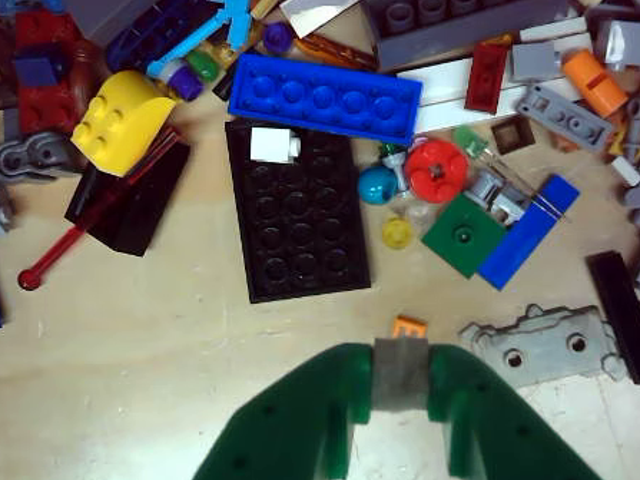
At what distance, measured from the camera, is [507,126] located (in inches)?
7.34

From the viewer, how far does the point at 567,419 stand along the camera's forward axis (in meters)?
0.179

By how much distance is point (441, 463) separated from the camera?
0.613ft

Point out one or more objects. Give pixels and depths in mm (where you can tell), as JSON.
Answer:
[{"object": "blue plate", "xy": [327, 98], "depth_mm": 189}, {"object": "black plate", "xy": [297, 211], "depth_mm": 199}, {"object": "small grey Lego", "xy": [398, 366]}]

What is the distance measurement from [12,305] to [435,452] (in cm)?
19.4

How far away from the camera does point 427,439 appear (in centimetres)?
18.8

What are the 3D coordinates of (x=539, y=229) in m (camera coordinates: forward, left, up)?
(0.182, -0.079, 0.004)

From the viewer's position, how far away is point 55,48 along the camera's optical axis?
0.205m

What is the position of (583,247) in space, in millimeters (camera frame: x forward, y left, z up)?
(181, -95, -3)

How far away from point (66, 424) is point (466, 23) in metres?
0.230

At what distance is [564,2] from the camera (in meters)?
0.172

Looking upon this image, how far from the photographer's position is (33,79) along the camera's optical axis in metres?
0.206

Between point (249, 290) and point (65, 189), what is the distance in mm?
99

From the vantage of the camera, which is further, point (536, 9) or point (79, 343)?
point (79, 343)

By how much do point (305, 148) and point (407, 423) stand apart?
0.113 m

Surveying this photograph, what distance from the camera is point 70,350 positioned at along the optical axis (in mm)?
219

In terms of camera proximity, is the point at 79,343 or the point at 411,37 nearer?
the point at 411,37
